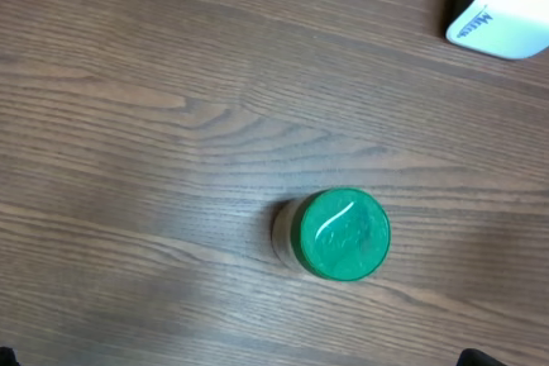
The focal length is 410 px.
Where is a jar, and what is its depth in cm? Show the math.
Position in the image: (330, 233)
Edge pixels: (331, 189), (331, 279)
Apparent size = 279 - 189 = 90 px
Real size: about 6.1 cm
Distance = focal length * real size / apparent size = 410 * 6.1 / 90 = 27.8 cm
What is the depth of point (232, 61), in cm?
36.2
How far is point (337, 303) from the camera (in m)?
0.367
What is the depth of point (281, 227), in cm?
32.9
